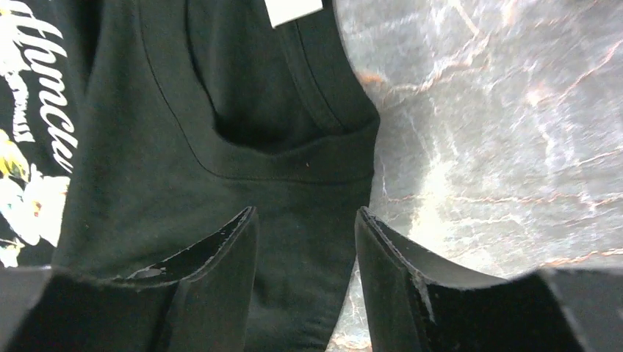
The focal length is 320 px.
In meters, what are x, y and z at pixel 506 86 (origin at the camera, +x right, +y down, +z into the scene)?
(0.092, -0.043, 0.148)

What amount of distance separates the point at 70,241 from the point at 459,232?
0.791 feet

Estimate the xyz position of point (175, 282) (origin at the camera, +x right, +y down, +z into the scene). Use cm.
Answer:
(-2.6, 2.1, 6.2)

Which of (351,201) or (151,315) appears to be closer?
(151,315)

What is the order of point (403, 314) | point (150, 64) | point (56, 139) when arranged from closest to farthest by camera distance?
point (403, 314) < point (150, 64) < point (56, 139)

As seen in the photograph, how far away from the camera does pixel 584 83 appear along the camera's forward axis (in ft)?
0.464

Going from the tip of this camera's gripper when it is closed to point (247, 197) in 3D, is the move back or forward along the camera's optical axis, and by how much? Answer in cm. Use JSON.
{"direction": "forward", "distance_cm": 3.3}

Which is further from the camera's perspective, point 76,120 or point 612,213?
point 76,120

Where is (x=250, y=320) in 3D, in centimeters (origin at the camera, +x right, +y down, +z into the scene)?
(-3.7, 8.9, 19.5)

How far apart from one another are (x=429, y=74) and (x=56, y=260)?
261 mm

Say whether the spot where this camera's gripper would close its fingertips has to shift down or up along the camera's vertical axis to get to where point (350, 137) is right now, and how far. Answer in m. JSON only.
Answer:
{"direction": "up", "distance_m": 0.037}

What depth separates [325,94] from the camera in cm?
16.3

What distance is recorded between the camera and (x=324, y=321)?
188 mm

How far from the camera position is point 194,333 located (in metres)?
0.065

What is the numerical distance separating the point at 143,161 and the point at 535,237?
0.221 m

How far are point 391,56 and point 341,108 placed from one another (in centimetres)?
3.5

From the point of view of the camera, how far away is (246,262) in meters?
0.114

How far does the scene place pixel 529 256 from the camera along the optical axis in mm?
161

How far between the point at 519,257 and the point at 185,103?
19.7 centimetres

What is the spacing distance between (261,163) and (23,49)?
0.542 feet

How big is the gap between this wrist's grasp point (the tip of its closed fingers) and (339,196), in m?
0.026

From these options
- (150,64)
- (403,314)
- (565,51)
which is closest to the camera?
(403,314)

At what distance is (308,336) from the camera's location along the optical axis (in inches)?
7.55

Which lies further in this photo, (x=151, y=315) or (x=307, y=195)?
(x=307, y=195)

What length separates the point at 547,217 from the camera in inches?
6.13

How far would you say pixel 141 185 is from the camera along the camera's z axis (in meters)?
0.195

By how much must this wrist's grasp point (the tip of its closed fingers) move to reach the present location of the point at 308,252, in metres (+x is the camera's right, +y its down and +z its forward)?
(0.001, 0.026, 0.030)
